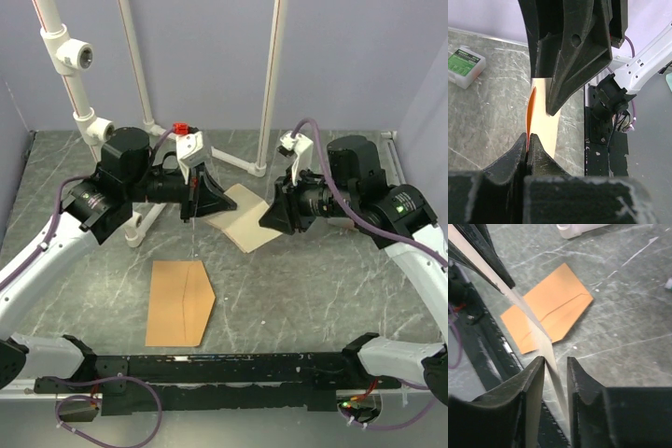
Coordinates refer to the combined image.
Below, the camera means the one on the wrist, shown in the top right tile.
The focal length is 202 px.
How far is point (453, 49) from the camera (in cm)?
64.4
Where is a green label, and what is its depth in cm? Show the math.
Pixel: (461, 66)
Edges: (450, 57), (472, 68)
Apparent size = sqrt((472 - 450)^2 + (68 - 57)^2) = 25 px
True size: about 7.3 cm
Depth = focal length * true size / apparent size = 202 * 7.3 / 25 = 59.0 cm
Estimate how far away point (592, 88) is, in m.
0.65
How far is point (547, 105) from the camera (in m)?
0.19
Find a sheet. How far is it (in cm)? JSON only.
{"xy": [546, 116], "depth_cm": 19.0}
